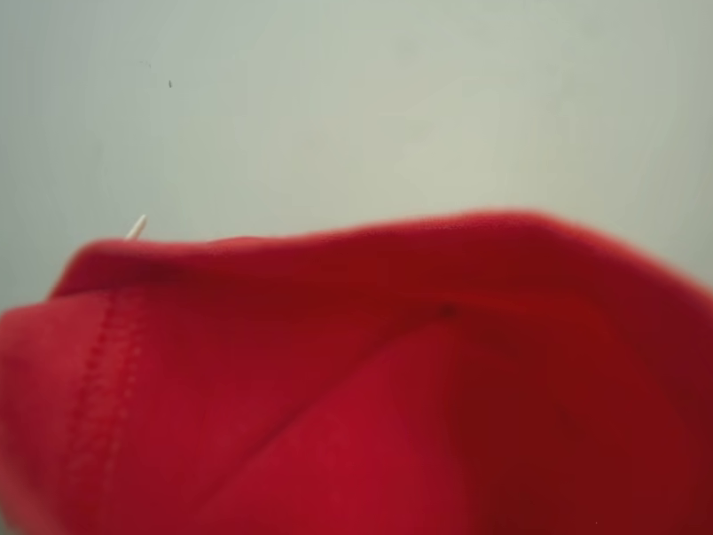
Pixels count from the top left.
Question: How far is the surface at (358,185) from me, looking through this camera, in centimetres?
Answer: Roughly 64 centimetres.

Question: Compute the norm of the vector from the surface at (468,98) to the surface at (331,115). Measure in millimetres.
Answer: approx 190 millimetres

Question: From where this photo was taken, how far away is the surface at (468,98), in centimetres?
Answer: The camera is 60 centimetres from the surface at (468,98).

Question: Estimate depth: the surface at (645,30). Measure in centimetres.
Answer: I'd say 55 centimetres.

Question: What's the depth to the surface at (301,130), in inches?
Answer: Somewhere near 24 inches.

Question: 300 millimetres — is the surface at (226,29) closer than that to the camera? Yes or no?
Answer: no

